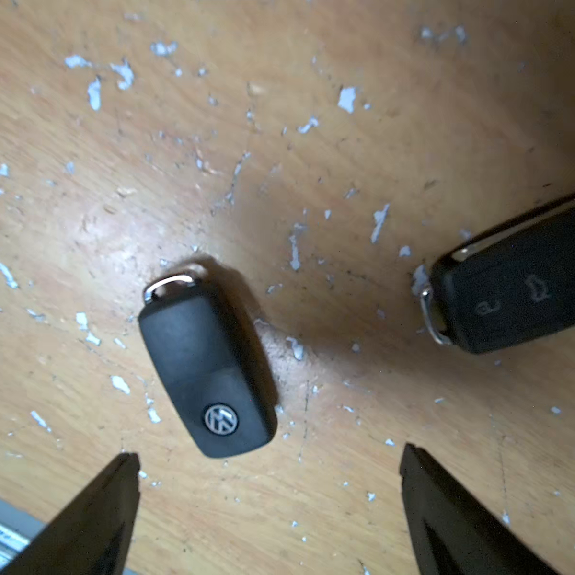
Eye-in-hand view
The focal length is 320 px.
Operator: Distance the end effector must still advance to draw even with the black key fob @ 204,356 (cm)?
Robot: approximately 2.6 centimeters
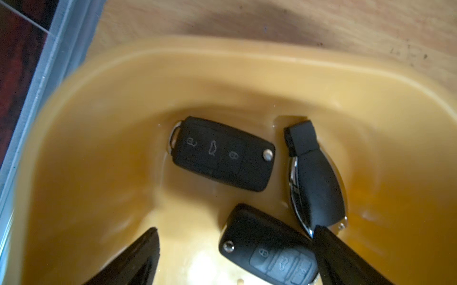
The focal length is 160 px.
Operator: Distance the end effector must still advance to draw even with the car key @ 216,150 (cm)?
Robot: approximately 2.5 centimeters
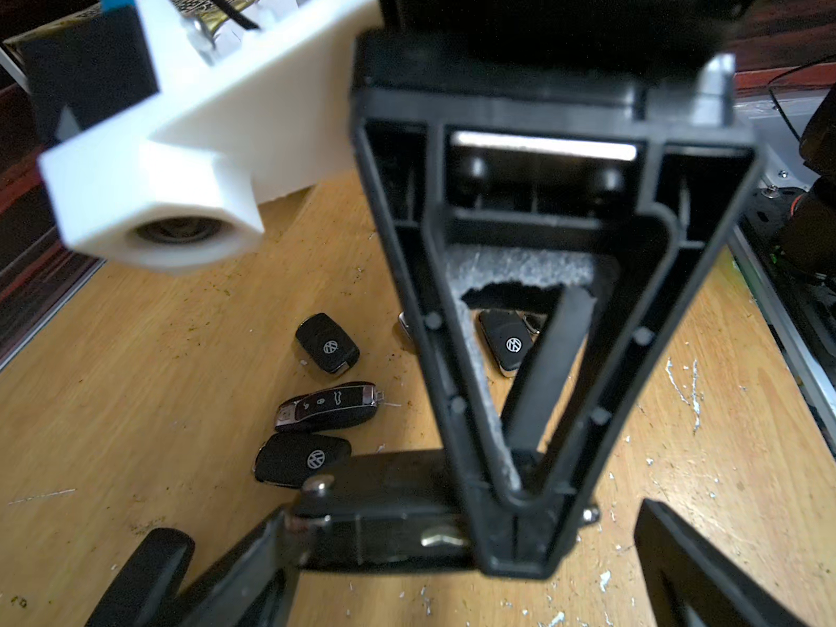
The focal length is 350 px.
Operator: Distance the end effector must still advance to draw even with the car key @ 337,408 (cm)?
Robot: approximately 14.0 centimeters
